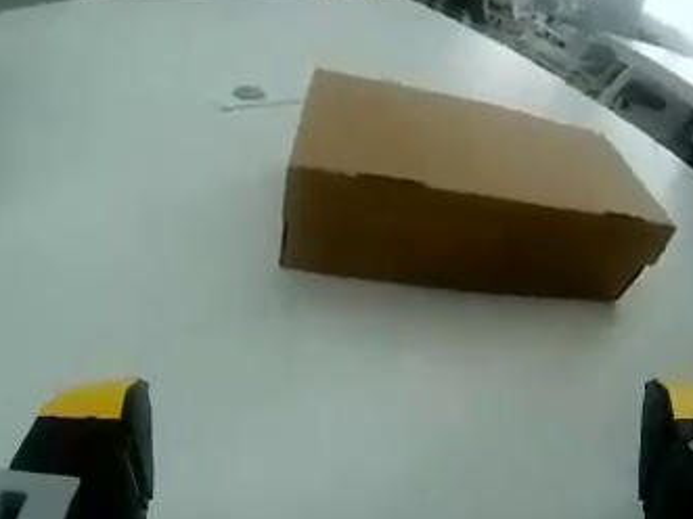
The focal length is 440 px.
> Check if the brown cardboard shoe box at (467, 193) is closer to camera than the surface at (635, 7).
Yes.
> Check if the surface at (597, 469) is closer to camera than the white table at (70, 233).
Yes.
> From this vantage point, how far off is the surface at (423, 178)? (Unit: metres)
Somewhere near 0.260m.
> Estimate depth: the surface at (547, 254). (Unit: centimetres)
Roughly 29.8cm from the viewpoint.
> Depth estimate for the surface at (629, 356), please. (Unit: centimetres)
Approximately 30.1cm.
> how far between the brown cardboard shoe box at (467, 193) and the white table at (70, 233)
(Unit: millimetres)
Roughly 291mm in a straight line.
